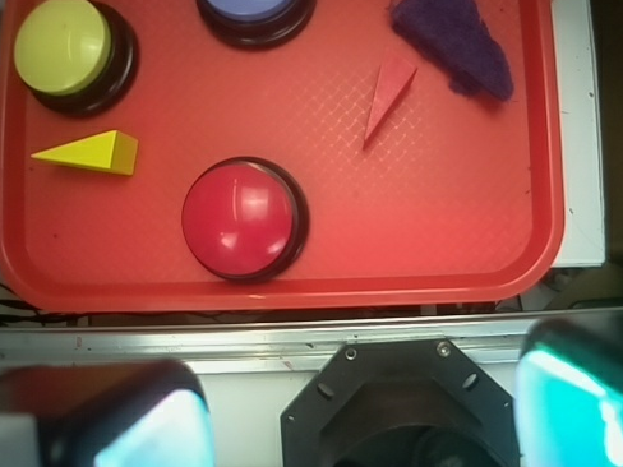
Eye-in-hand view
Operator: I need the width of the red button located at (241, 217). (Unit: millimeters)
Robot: 78 millimeters
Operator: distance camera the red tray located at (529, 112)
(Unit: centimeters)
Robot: 30.0 centimeters
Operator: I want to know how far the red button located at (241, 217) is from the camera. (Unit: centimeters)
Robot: 26.2 centimeters
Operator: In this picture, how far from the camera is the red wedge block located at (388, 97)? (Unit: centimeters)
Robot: 27.7 centimeters
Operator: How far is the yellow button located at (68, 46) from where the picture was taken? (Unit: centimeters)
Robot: 26.2 centimeters
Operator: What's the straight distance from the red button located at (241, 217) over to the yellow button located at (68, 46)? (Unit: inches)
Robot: 6.5 inches
